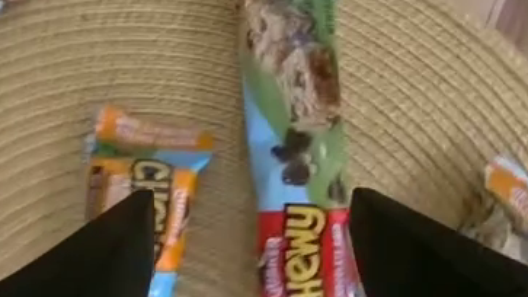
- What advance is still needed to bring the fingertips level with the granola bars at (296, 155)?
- about 3.9 cm
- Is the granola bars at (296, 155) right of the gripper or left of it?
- right
